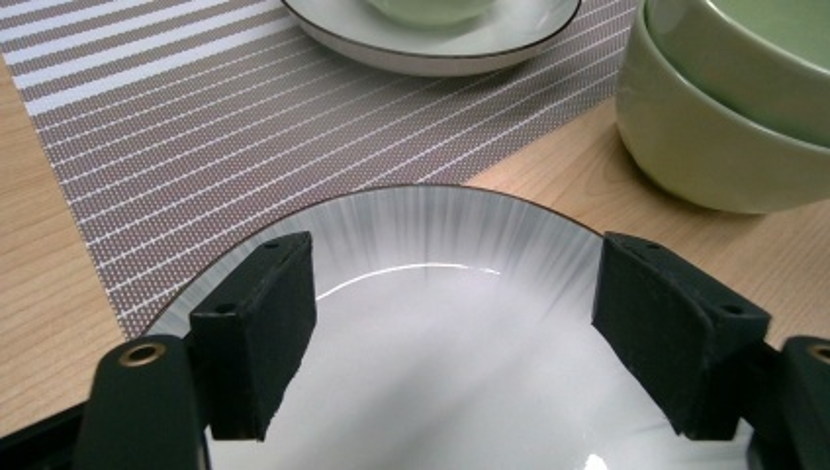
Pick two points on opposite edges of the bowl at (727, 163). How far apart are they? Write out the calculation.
Actual size ≈ 9.0 cm
Opposite edges: (620, 71), (795, 207)
Size in pixels = sqrt((795 - 620)^2 + (207 - 71)^2) = 222 px
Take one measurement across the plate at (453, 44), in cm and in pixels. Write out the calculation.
Actual size ≈ 12.3 cm
Opposite edges: (314, 38), (554, 38)
Size in pixels = 554 - 314 = 240 px
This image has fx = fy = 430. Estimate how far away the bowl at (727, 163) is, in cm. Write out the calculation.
Depth = focal length * actual size / size in pixels = 430 * 9.0 / 222 = 17.4 cm
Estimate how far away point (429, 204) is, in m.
0.15
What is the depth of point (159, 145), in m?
0.20
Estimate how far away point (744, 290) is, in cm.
18.3
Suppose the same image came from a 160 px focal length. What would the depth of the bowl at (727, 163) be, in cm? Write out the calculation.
Depth = focal length * actual size / size in pixels = 160 * 9.0 / 222 = 6.5 cm
